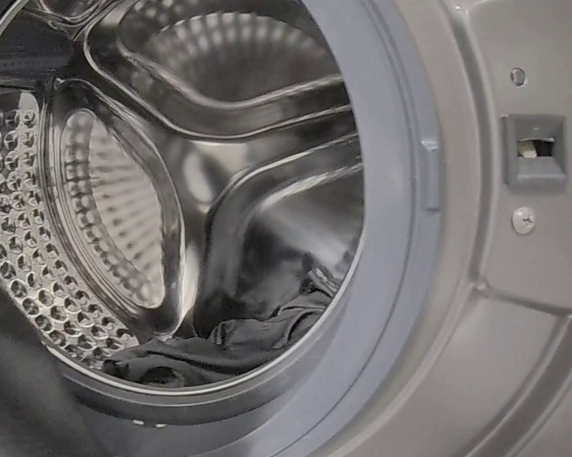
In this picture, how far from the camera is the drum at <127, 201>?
I'd estimate 435 mm.
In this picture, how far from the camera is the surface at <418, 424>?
I'd estimate 132 mm.
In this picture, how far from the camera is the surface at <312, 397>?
I'd estimate 133 mm.
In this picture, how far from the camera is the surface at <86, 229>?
I'd estimate 446 mm.
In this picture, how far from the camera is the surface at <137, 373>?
I'd estimate 260 mm.
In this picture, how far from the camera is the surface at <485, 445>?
I'd estimate 126 mm.
